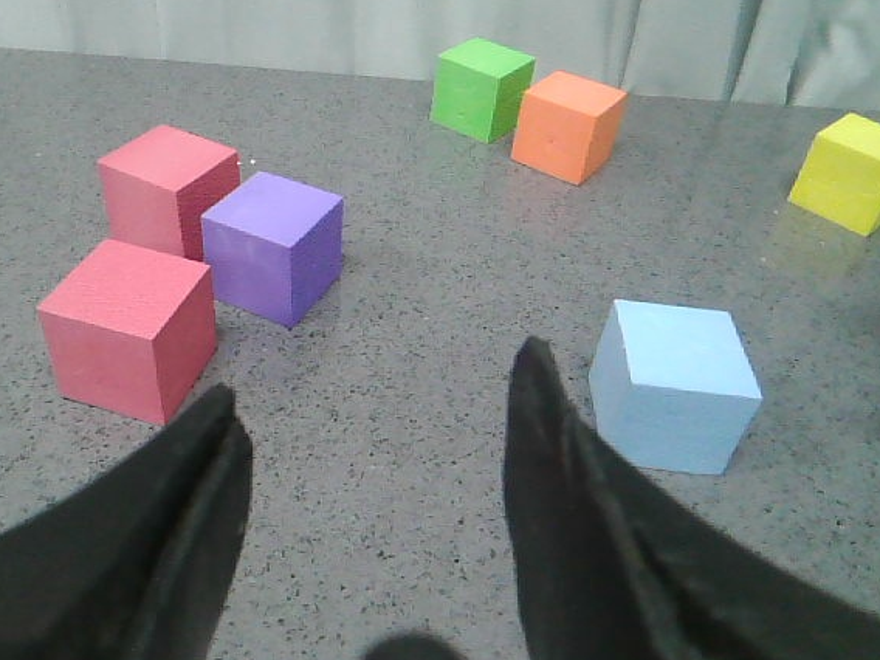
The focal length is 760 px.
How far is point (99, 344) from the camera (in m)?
0.359
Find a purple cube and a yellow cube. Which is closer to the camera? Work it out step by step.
Purple cube: at (273, 231), depth ~ 42.0 cm
Yellow cube: at (842, 185), depth ~ 56.5 cm
Compare the depths: 42.0 < 56.5
Closer: purple cube
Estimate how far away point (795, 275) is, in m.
0.523
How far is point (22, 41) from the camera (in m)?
0.731
